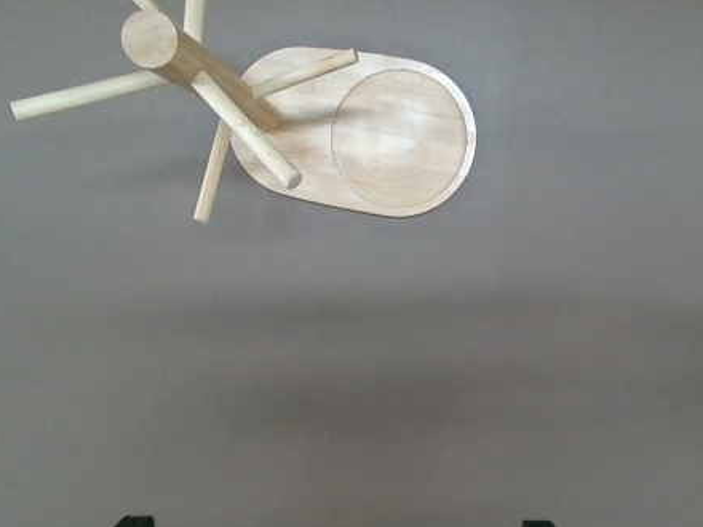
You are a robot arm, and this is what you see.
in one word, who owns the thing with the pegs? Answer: unknown
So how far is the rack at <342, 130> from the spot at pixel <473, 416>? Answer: 29.3 cm
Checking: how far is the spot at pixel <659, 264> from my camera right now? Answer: 56.1 cm
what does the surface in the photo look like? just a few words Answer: a plain grey surface
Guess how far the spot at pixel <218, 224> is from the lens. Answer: 57.1 cm
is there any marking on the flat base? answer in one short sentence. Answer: yes, it has a round, shallow recess at one end.
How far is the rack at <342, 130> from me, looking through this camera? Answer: 54.6 cm
